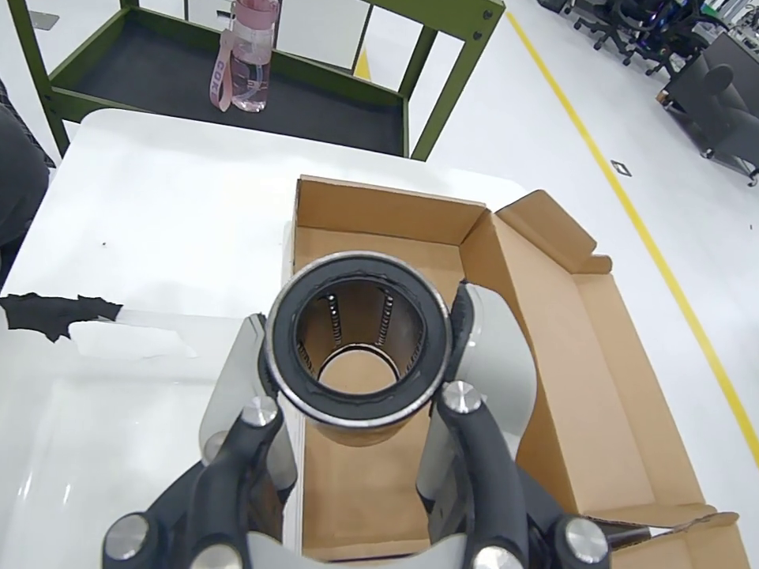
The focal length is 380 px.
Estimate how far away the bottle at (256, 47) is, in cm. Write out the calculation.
True size ≈ 7.3 cm
Endpoints: (231, 45), (271, 49)
Apparent size = √((271 - 231)² + (49 - 45)²) = 40 px
Distance = focal length · true size / apparent size = 380 · 7.3 / 40 = 69.3 cm
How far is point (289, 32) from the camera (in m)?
1.575
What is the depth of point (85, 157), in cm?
39.6
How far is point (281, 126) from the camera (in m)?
0.773
